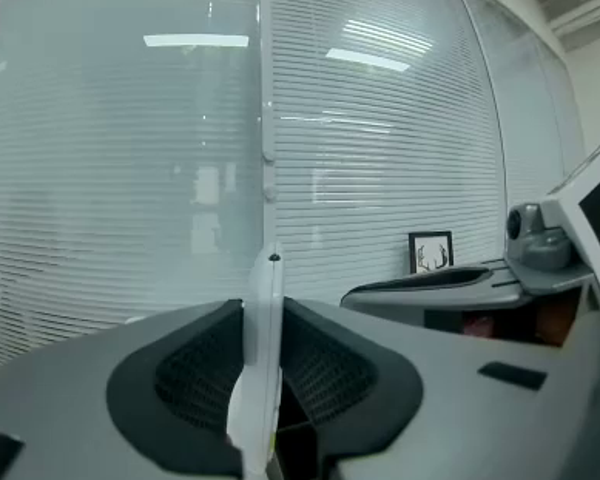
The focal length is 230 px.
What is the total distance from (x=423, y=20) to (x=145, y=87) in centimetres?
108.6

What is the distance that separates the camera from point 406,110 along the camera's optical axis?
0.686 metres

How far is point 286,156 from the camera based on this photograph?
1.944 feet

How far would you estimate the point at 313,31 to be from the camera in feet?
1.773

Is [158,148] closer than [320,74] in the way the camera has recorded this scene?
Yes

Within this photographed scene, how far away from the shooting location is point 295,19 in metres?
0.513

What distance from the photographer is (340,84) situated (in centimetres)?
60.0

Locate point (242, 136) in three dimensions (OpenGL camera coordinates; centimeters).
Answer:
(-14.4, 26.5, -54.6)

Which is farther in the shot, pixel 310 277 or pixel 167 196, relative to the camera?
pixel 310 277

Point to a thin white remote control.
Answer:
(258, 365)

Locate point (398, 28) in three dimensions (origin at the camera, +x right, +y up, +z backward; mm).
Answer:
(413, 749, -627)

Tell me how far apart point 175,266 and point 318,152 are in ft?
1.634

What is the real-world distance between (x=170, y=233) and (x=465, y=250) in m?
1.036

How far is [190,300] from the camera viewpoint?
59.3 centimetres

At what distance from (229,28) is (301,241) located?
0.652 m

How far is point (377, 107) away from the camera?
0.651 m

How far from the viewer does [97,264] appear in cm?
48.8
